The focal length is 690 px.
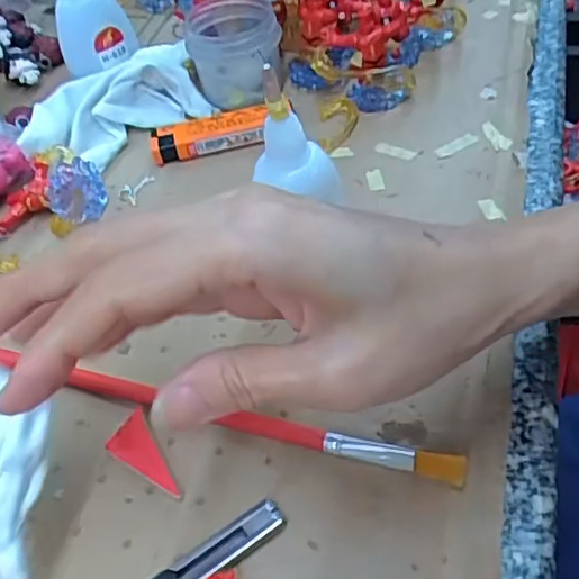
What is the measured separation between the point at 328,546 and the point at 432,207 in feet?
0.560

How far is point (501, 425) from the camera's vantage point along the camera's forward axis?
0.860 feet

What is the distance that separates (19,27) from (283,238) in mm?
400

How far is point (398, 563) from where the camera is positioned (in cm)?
22.9

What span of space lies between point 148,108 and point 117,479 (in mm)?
231

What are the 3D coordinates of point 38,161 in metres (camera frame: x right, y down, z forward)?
(-0.137, -0.070, 0.379)

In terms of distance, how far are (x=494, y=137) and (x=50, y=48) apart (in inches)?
11.77

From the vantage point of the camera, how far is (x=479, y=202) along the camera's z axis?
333 mm

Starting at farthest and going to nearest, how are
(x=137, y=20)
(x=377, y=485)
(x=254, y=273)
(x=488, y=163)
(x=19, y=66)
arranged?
(x=137, y=20) → (x=19, y=66) → (x=488, y=163) → (x=377, y=485) → (x=254, y=273)

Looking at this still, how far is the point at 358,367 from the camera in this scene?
0.598ft

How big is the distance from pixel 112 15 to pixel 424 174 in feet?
0.712

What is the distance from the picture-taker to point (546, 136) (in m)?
0.372

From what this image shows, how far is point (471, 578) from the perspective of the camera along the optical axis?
22.4 centimetres

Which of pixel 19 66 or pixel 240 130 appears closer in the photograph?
pixel 240 130

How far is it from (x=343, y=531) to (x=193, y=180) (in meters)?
0.210

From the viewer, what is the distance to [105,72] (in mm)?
422

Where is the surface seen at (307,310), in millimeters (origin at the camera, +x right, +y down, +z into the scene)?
(5, 6, 189)

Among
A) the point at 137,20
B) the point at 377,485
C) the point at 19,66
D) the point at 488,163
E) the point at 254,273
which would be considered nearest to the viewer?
the point at 254,273

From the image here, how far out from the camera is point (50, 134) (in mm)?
383

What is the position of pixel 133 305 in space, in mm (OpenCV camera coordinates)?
(-41, 4, 181)

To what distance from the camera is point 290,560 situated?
233mm

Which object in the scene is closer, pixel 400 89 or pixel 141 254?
pixel 141 254

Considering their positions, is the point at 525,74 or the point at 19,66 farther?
the point at 19,66
